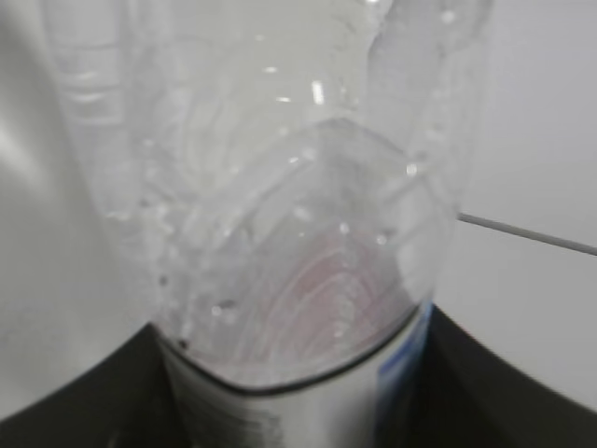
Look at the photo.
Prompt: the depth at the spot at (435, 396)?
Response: ~0.078m.

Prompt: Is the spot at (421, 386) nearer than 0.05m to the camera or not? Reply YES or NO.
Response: NO.

